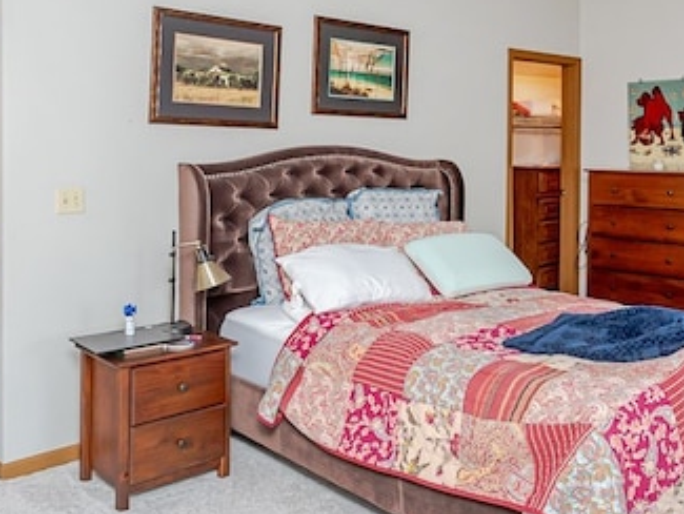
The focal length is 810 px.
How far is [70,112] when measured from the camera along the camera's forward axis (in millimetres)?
3663

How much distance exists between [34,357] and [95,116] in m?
1.09

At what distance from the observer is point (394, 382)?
2.96 m

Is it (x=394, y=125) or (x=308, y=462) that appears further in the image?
(x=394, y=125)

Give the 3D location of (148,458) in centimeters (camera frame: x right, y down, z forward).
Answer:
(-75, 78, 336)

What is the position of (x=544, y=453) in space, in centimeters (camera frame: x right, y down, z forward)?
(59, 57, 238)

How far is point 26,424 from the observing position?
3704 millimetres

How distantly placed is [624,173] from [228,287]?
295cm

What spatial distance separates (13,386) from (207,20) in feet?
6.20

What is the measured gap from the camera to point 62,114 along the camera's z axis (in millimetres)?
3639

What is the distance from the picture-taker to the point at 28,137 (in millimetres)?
3549

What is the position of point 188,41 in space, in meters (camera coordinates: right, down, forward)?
(-0.75, -1.06, 3.94)

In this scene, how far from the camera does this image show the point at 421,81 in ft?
16.4

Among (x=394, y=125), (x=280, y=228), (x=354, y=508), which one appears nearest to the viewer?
(x=354, y=508)

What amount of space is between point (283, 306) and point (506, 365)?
143cm

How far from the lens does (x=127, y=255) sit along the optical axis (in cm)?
392

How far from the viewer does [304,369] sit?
3411 mm

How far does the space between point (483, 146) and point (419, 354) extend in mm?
2744

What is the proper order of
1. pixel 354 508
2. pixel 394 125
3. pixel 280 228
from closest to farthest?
pixel 354 508 → pixel 280 228 → pixel 394 125

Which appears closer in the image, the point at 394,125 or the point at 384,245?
the point at 384,245

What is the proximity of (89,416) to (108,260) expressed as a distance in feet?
2.34

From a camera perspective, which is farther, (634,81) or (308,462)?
(634,81)

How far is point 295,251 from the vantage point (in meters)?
3.91
